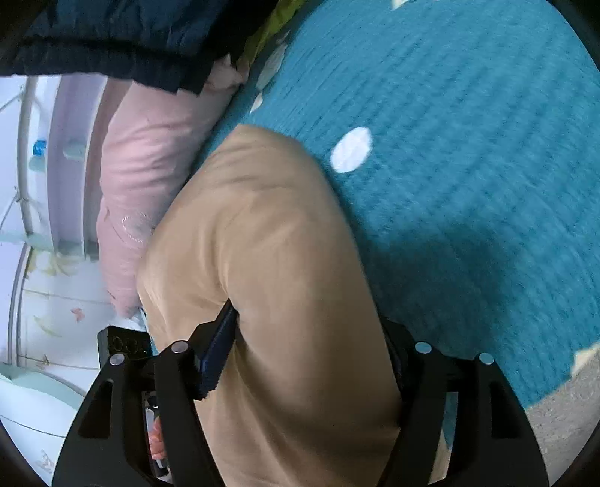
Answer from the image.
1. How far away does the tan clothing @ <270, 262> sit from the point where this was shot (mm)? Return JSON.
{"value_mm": 94}
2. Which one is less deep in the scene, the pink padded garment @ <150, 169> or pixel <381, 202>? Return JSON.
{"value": "pixel <381, 202>"}
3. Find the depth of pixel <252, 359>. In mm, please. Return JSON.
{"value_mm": 87}
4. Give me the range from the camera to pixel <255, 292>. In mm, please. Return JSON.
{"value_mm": 95}
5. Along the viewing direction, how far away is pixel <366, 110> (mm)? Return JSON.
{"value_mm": 166}
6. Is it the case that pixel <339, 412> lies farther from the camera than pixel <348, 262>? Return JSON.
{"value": false}
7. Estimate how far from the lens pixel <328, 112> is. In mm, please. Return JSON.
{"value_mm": 198}
